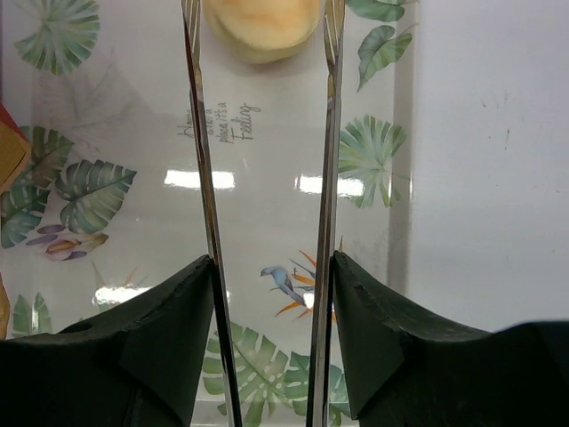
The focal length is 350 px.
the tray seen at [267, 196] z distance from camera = 27 cm
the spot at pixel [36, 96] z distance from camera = 27 cm
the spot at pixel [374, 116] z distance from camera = 27 cm
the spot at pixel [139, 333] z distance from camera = 7 cm
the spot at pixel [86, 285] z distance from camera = 27 cm
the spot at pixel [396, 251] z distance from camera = 27 cm
